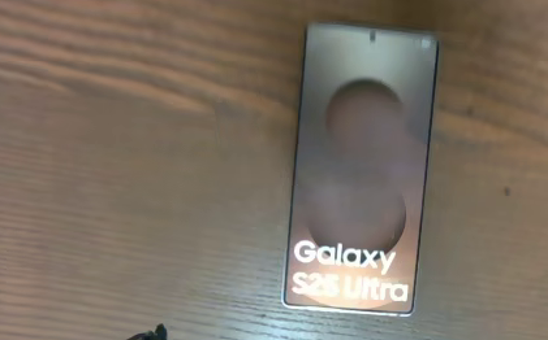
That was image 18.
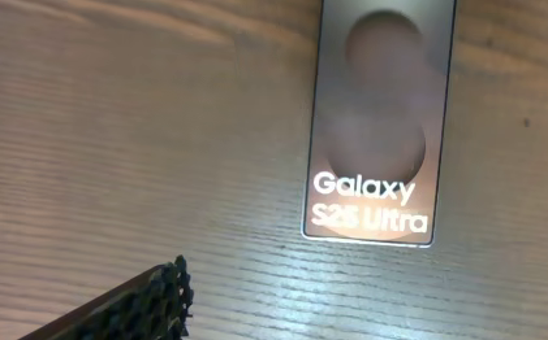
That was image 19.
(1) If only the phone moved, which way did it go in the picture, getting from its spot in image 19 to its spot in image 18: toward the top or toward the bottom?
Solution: toward the bottom
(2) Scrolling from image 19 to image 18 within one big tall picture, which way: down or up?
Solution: up
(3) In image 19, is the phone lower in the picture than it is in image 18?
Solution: no
